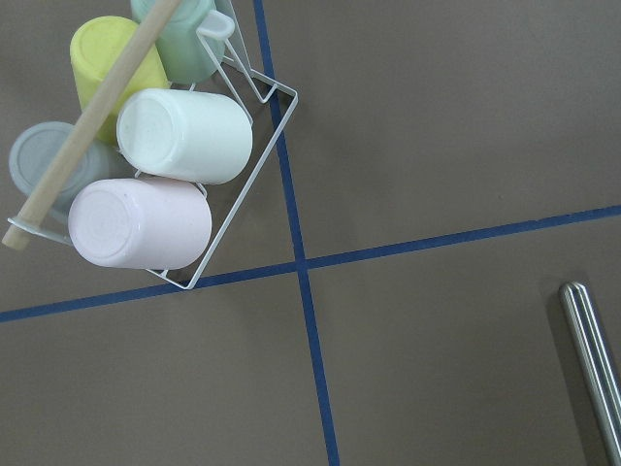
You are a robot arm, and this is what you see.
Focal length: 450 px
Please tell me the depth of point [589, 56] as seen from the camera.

about 0.466 metres

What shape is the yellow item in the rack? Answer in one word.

Cylindrical

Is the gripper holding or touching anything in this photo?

No gripper can be clearly seen, so nothing is plainly being held or touched.

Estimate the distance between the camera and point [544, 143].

about 0.453 metres

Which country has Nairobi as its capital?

Kenya

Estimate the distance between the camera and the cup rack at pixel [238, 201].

about 0.449 metres

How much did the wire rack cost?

The photo can't show what the rack cost.

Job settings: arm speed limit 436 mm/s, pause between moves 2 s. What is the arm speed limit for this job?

436 mm/s

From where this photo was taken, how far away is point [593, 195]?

about 0.443 metres

